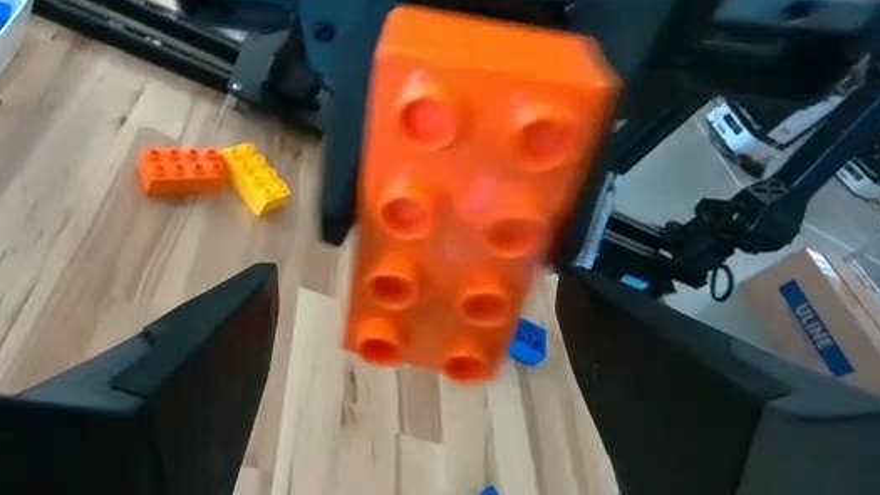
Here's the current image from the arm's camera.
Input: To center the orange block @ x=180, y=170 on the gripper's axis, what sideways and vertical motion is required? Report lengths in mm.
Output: 173 mm to the left / 74 mm down
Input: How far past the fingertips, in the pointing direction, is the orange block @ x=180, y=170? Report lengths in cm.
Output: 32.5 cm
